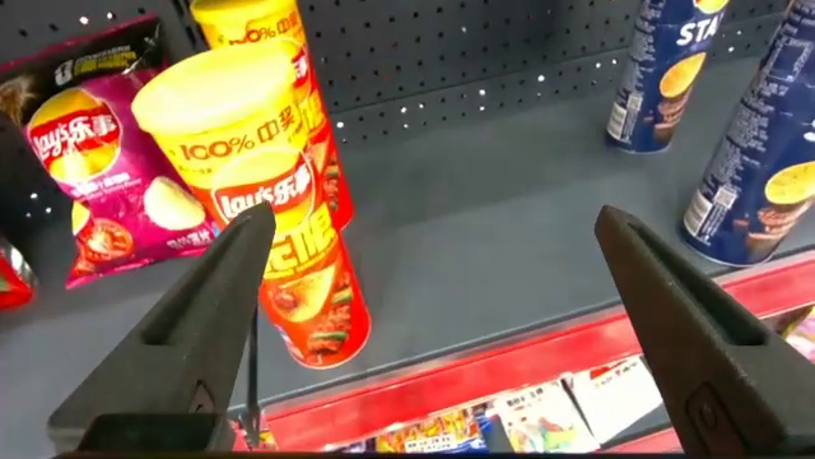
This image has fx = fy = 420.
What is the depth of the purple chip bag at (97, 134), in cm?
35.9
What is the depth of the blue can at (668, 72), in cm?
36.5
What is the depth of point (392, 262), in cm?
37.1
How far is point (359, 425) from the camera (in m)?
0.31
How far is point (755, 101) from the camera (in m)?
0.27
